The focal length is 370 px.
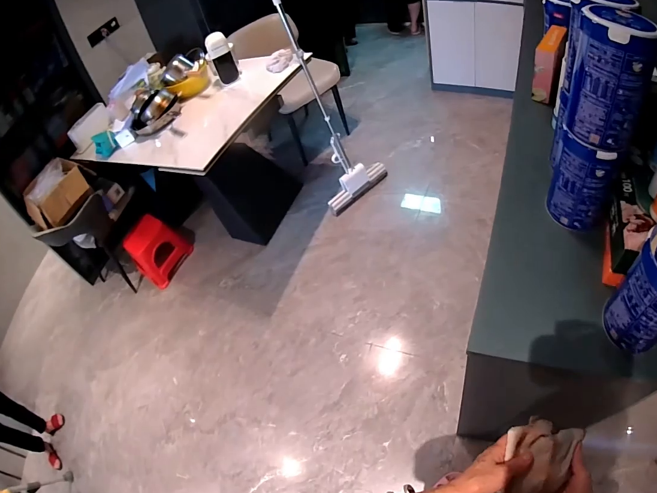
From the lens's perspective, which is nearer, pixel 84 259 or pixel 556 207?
pixel 556 207

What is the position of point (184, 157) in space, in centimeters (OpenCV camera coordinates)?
(-53.6, -31.3, 125.1)

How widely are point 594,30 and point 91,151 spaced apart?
6.416 ft

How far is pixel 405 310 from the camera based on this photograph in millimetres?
1446

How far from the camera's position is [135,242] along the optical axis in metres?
1.815

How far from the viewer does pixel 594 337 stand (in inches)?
15.40

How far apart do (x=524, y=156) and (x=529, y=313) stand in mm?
312

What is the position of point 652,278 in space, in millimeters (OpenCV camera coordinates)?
(317, 33, 262)

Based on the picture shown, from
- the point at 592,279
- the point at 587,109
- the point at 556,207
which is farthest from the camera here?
the point at 556,207

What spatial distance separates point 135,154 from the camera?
1472mm

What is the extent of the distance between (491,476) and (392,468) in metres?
0.914

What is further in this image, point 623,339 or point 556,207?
point 556,207

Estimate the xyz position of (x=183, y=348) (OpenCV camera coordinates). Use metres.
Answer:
(-0.719, 0.477, 1.647)

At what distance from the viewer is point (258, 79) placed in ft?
4.722

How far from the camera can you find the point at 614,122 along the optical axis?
0.311 m

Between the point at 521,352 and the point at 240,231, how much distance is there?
5.773 ft

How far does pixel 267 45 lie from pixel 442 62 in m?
1.121

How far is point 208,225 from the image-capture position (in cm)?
208.9

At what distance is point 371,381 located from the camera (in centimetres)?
135.2

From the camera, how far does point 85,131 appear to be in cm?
146.8

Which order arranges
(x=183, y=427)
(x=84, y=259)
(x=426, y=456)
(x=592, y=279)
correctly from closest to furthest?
1. (x=592, y=279)
2. (x=426, y=456)
3. (x=183, y=427)
4. (x=84, y=259)

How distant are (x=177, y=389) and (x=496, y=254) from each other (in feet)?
5.016

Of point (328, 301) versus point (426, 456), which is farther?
point (328, 301)
